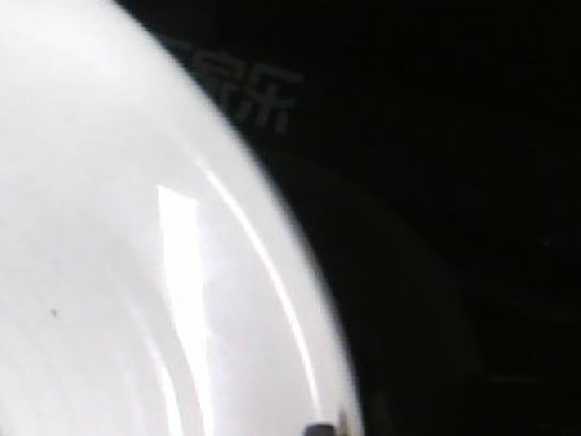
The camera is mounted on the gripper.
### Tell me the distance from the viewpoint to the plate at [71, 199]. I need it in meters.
Around 0.136 meters.

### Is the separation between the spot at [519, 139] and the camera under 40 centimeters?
Yes.

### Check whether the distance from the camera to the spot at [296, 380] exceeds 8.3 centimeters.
Yes.

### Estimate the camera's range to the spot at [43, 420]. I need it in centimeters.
Around 14.6 centimeters.

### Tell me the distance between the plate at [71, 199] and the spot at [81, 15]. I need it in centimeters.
Around 2.9 centimeters.

